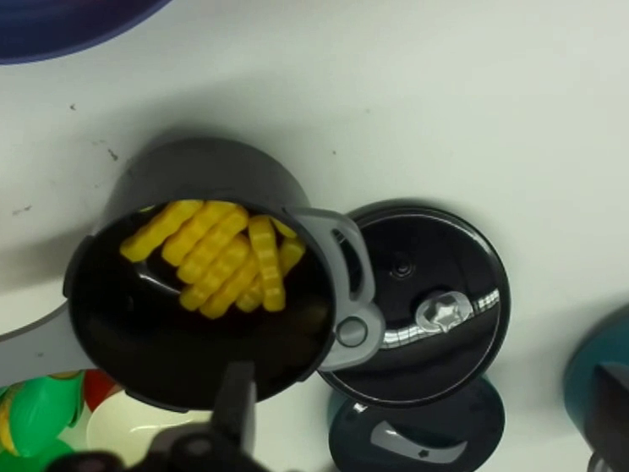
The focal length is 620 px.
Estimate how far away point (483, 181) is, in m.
0.341
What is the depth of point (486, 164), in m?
0.335
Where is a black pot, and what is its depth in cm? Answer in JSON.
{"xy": [121, 331], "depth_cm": 31.5}
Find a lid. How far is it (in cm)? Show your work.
Location: (440, 276)
Endpoints: (403, 406), (440, 210)
Size in the image = √((440 - 403)² + (406 - 210)²) = 199 px
True size ≈ 11.7 cm
Distance = focal length × true size / size in the image = 620 × 11.7 / 199 = 36.5 cm
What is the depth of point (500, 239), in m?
0.362
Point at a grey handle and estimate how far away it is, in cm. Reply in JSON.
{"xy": [35, 352], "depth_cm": 28.1}
